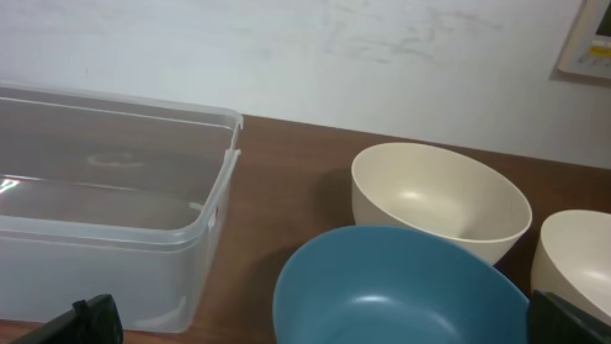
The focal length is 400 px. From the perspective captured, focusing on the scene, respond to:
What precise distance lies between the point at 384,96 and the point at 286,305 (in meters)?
0.427

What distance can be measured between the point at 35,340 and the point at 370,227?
248 millimetres

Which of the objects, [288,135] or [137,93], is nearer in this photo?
[288,135]

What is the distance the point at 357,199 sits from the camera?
346mm

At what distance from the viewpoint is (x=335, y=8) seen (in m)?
0.546

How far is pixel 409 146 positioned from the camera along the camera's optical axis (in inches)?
17.19

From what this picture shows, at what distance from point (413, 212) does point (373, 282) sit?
0.157m

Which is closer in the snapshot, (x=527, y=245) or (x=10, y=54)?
(x=527, y=245)

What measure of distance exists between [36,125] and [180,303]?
0.252 m

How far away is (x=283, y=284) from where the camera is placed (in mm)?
244

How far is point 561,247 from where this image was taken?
1.195 feet

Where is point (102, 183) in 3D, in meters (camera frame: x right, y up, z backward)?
(-0.207, -0.011, -0.412)

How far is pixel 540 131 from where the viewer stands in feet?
2.003

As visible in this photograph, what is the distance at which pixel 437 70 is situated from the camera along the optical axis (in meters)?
0.576

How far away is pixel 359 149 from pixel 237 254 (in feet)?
0.884

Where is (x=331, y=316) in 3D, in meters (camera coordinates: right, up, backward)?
(0.020, -0.105, -0.291)

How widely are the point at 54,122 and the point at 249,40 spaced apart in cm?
29.4

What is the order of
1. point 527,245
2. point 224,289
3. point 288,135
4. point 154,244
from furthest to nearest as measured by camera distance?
point 288,135
point 527,245
point 224,289
point 154,244

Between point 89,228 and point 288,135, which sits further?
point 288,135

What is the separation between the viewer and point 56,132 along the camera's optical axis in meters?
0.385

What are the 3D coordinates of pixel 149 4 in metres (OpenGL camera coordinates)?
(-0.221, 0.238, -0.567)

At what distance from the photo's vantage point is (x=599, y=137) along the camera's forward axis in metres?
0.610

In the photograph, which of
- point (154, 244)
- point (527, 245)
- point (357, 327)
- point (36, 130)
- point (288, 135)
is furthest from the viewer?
point (288, 135)
